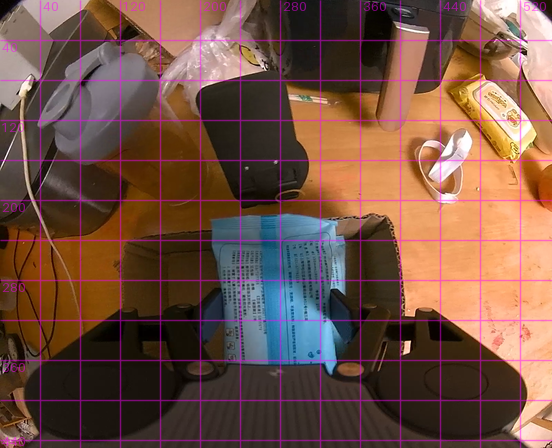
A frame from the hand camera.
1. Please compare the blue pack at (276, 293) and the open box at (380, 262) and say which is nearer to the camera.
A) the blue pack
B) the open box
A) the blue pack
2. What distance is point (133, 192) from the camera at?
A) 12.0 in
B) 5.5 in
A) 12.0 in
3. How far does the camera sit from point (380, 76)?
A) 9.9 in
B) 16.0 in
A) 9.9 in
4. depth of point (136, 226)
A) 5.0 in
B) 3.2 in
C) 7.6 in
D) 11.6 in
D) 11.6 in
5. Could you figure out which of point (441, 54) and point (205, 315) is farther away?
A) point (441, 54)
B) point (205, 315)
A) point (441, 54)
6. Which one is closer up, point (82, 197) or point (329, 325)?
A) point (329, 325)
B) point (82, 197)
A) point (329, 325)
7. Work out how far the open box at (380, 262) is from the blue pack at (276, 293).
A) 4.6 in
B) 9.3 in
A) 4.6 in
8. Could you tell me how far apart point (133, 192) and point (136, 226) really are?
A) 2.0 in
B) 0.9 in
A) 2.0 in
